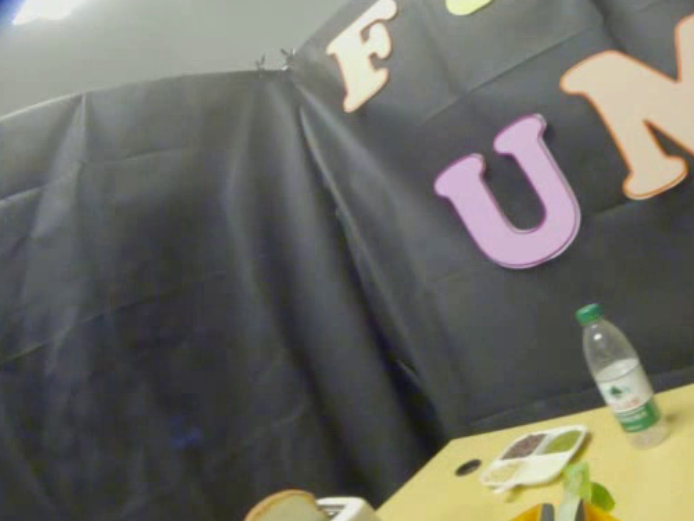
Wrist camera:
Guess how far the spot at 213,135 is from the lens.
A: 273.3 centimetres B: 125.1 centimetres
B
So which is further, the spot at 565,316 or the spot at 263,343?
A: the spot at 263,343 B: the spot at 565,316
A
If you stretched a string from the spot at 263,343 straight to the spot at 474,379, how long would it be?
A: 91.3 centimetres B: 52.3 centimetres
B
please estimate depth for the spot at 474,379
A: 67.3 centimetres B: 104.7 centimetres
B
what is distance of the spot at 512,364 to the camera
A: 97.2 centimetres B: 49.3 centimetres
A
